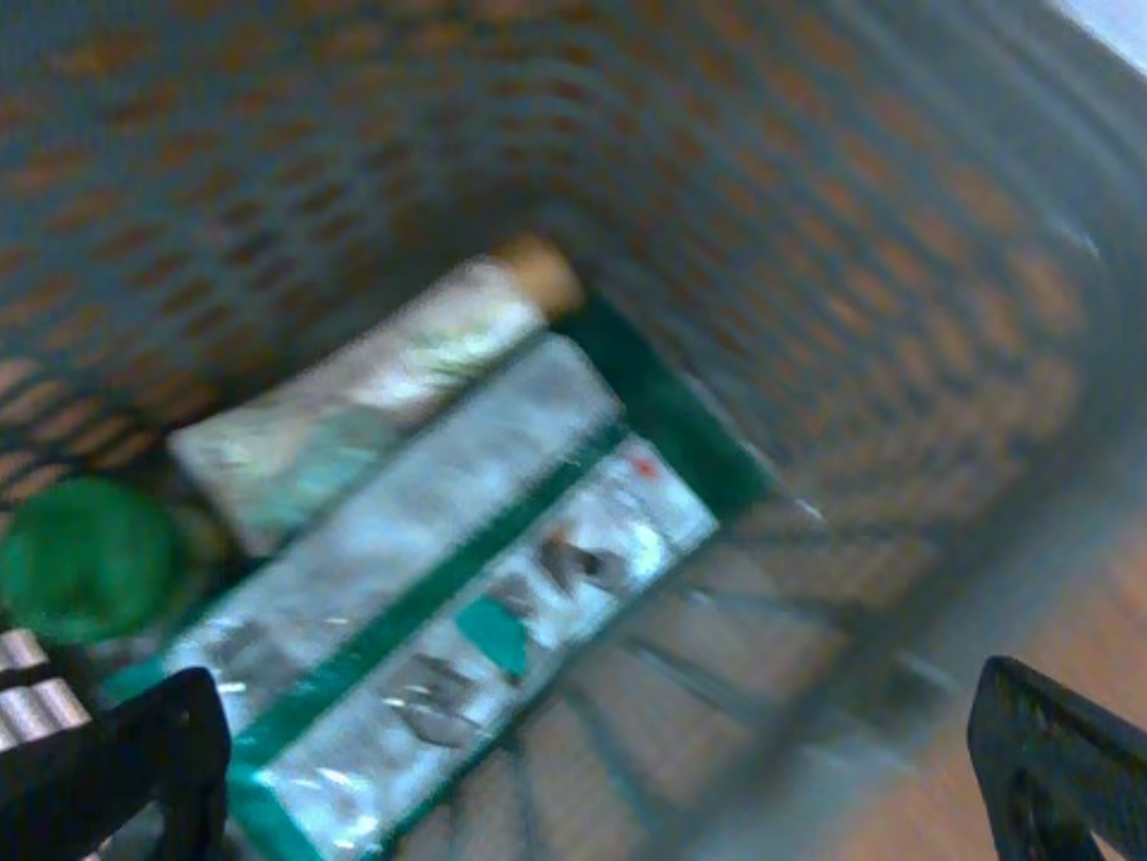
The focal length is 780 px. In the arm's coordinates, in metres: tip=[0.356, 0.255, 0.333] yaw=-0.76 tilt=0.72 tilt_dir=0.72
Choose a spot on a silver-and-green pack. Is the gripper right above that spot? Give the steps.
Silver-and-green pack: pixel (457, 596)
Going straight down, the gripper lands at: (550, 653)
Gap right in the image ≈ -0.047 m
Gap up in the image ≈ 0.027 m
Image right, in the arm's axes = (cos(yaw), sin(yaw)) = (cos(-0.76), sin(-0.76)) = (0.725, -0.689)
Image up, in the arm's axes = (-sin(yaw), cos(yaw)) = (0.689, 0.725)
Move = gap right × image right + gap up × image up = -0.047 × (0.725, -0.689) + 0.027 × (0.689, 0.725) = (-0.015, 0.052) m
New position = tip + move = (0.356, 0.255) + (-0.015, 0.052) = (0.341, 0.307) m
Distance to move = √((-0.015)² + 0.052²) = 0.054 m
Lined up (within 0.02 m)? 0.054 ≥ 0.02, so no
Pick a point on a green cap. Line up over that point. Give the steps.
Green cap: pixel (84, 556)
Going straight down, the gripper lands at: (550, 653)
Gap right in the image ≈ -0.191 m
Gap up in the image ≈ 0.038 m
Image right, in the arm's axes = (cos(yaw), sin(yaw)) = (cos(-0.76), sin(-0.76)) = (0.725, -0.689)
Image up, in the arm's axes = (-sin(yaw), cos(yaw)) = (0.689, 0.725)
Move = gap right × image right + gap up × image up = -0.191 × (0.725, -0.689) + 0.038 × (0.689, 0.725) = (-0.112, 0.159) m
New position = tip + move = (0.356, 0.255) + (-0.112, 0.159) = (0.244, 0.414) m
Distance to move = √((-0.112)² + 0.159²) = 0.194 m
Already lined up (within 0.02 m)? 0.194 ≥ 0.02, so no
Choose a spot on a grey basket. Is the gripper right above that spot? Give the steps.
Grey basket: pixel (916, 285)
Going straight down, the gripper lands at: (550, 653)
Gap right in the image ≈ 0.127 m
Gap up in the image ≈ 0.133 m
Image right, in the arm's axes = (cos(yaw), sin(yaw)) = (cos(-0.76), sin(-0.76)) = (0.725, -0.689)
Image up, in the arm's axes = (-sin(yaw), cos(yaw)) = (0.689, 0.725)
Move = gap right × image right + gap up × image up = 0.127 × (0.725, -0.689) + 0.133 × (0.689, 0.725) = (0.184, 0.009) m
New position = tip + move = (0.356, 0.255) + (0.184, 0.009) = (0.540, 0.264) m
Distance to move = √(0.184² + 0.009²) = 0.184 m
Lined up (within 0.02 m)? 0.184 ≥ 0.02, so no
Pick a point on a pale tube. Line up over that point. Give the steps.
Pale tube: pixel (354, 393)
Going straight down, the gripper lands at: (550, 653)
Gap right in the image ≈ -0.102 m
Gap up in the image ≈ 0.124 m
Image right, in the arm's axes = (cos(yaw), sin(yaw)) = (cos(-0.76), sin(-0.76)) = (0.725, -0.689)
Image up, in the arm's axes = (-sin(yaw), cos(yaw)) = (0.689, 0.725)
Move = gap right × image right + gap up × image up = -0.102 × (0.725, -0.689) + 0.124 × (0.689, 0.725) = (0.011, 0.160) m
New position = tip + move = (0.356, 0.255) + (0.011, 0.160) = (0.367, 0.415) m
Distance to move = √(0.011² + 0.160²) = 0.160 m
Already lined up (within 0.02 m)? 0.160 ≥ 0.02, so no
